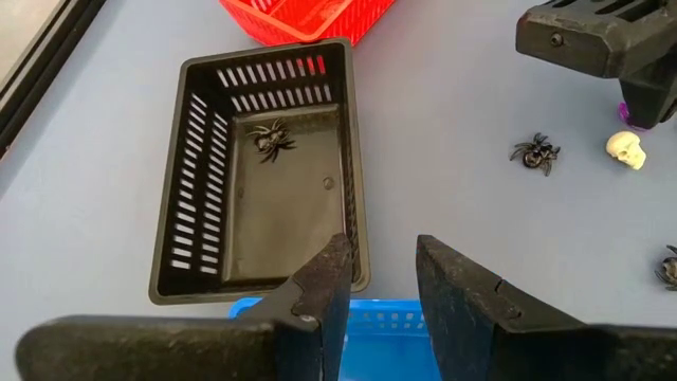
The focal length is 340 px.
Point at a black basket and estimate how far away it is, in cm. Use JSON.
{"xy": [267, 86], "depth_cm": 24.2}
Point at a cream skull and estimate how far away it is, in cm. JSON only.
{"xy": [624, 148], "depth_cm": 21.1}
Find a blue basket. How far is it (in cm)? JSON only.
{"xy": [386, 348], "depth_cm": 19.9}
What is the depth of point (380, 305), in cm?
15.3
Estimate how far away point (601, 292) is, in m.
0.20
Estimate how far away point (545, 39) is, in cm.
15.3
